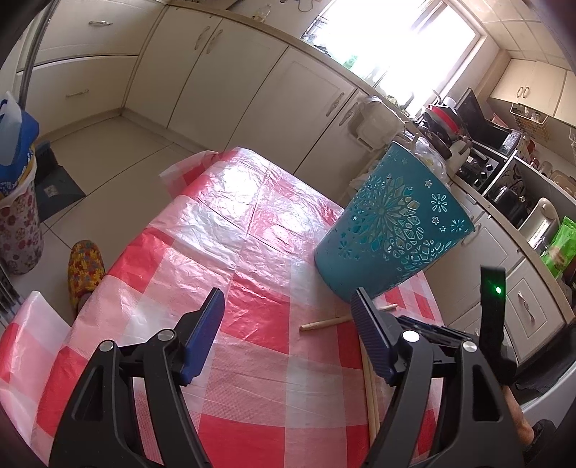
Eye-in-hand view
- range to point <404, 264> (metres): 0.190
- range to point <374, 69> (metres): 1.163
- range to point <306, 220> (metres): 0.316
